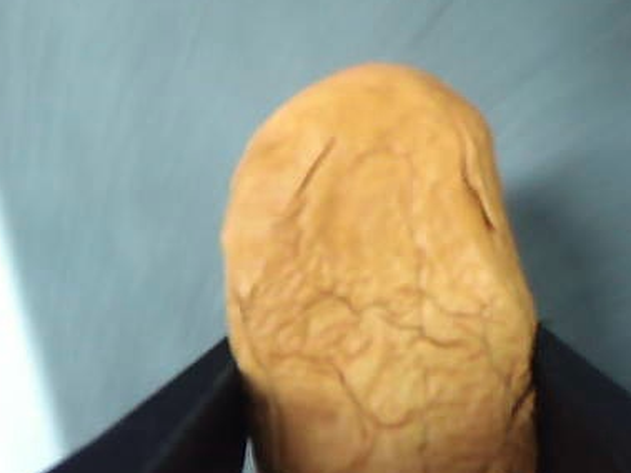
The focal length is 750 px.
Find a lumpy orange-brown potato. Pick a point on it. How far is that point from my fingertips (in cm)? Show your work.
Where the fingertips would meet: at (392, 354), depth ≈ 12.3 cm
Lumpy orange-brown potato: at (382, 318), depth ≈ 10.3 cm
Ahead = object depth - fingertip depth = 10.3 - 12.3 = -2.0 cm
Right of the fingertips ≈ -0.2 cm
Down from the fingertips ≈ -1.0 cm
Distance = √(ahead² + right² + down²) = √((-2.0)² + (-0.2)² + (-1.0)²) = 2.2 cm
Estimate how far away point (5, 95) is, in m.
0.232
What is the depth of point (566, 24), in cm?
22.6
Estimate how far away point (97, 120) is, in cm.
22.8
